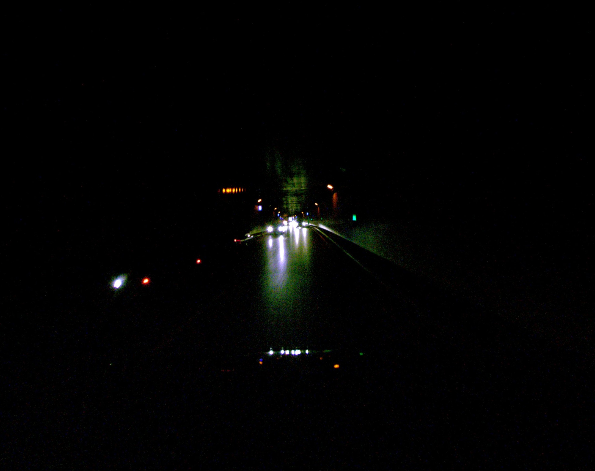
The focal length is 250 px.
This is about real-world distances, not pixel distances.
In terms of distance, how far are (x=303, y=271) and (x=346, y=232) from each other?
929 cm

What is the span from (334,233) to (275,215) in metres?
34.4

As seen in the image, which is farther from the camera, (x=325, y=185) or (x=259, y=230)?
(x=259, y=230)

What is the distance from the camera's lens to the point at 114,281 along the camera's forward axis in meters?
3.68

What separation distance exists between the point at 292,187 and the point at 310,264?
46.6ft

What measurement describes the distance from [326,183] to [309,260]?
12.0 meters

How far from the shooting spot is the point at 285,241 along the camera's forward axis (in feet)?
64.2

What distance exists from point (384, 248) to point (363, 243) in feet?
10.6

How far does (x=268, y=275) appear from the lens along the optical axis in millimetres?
7741

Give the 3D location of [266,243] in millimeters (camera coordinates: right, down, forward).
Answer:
(-2326, 578, 19185)

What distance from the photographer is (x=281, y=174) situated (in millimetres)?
16100

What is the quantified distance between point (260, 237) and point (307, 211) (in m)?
51.9

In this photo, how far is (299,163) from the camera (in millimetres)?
12751

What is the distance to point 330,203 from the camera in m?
27.1

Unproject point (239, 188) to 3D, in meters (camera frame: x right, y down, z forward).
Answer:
(-2.06, -1.66, 8.85)

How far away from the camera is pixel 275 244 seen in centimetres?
1775

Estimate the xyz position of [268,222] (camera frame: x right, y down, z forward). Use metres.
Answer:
(-4.91, -2.16, 42.82)

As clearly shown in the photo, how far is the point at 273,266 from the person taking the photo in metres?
9.34

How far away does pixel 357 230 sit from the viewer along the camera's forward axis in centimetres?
1277
